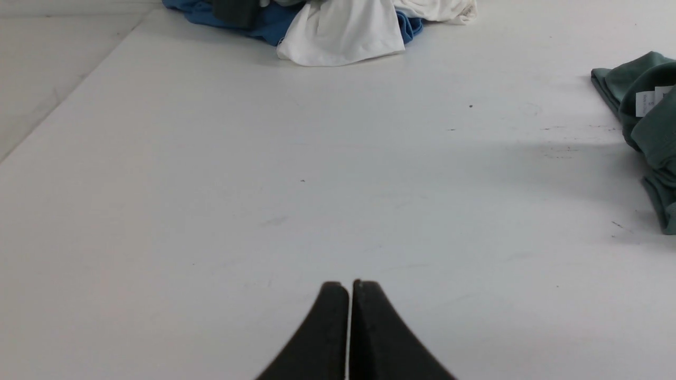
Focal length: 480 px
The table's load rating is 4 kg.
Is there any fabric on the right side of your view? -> Yes, there is some folded fabric at the right edge.
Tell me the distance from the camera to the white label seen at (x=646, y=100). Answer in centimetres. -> around 34.3 centimeters
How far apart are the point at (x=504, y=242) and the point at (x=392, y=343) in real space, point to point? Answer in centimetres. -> around 24.8 centimeters
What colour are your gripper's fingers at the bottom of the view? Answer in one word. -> Black
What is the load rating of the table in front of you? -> The table's load rating is 4 kg.
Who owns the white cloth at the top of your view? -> I can't tell from the photo who owns the white cloth.
